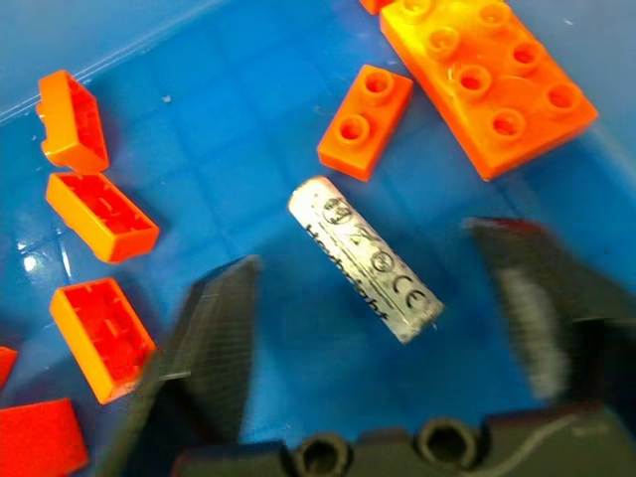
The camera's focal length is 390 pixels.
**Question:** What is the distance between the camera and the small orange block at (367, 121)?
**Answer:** 0.108 meters

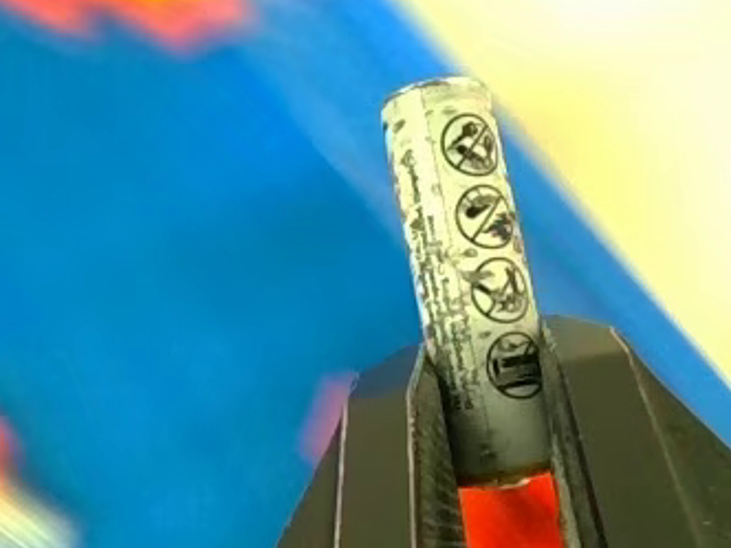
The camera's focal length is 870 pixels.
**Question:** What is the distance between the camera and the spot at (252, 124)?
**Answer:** 0.250 meters

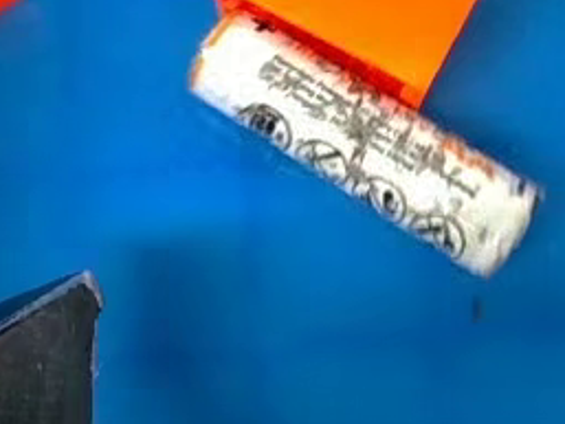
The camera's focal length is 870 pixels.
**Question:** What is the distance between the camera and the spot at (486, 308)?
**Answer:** 0.122 meters

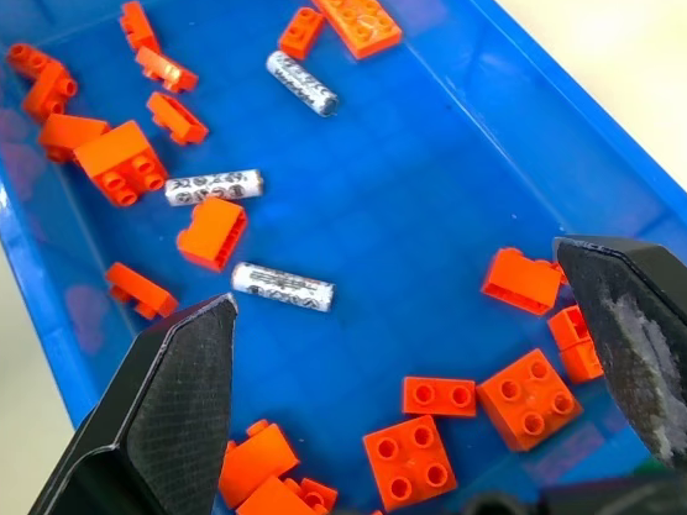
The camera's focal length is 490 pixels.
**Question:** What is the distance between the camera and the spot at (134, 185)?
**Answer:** 0.232 meters

